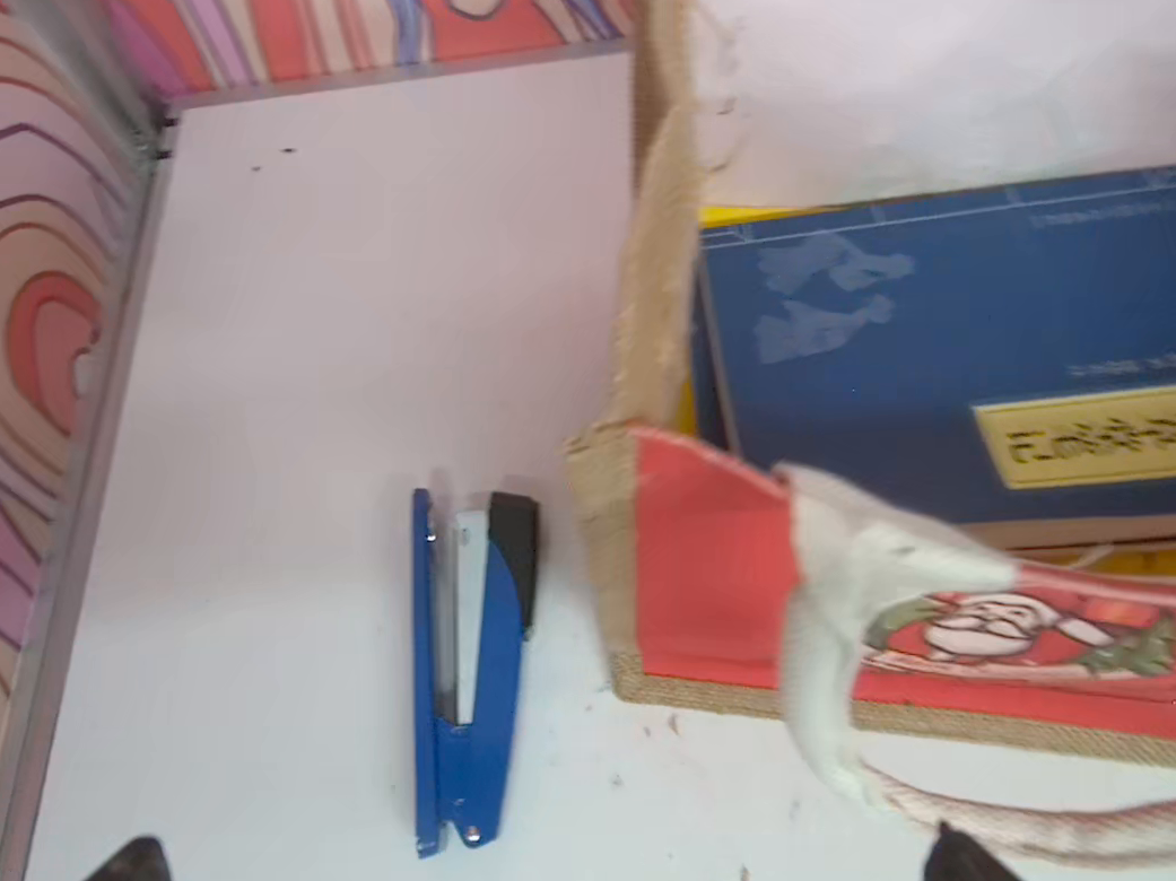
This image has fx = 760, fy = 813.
In terms of the image's left and right, which way does the blue stapler go to reach the navy softcover book?
Right.
Is the blue stapler narrow enough to fit between gripper fingers that open to 2 cm?
Nope.
In image coordinates, must the navy softcover book move up or down to reach the blue stapler?
Down.
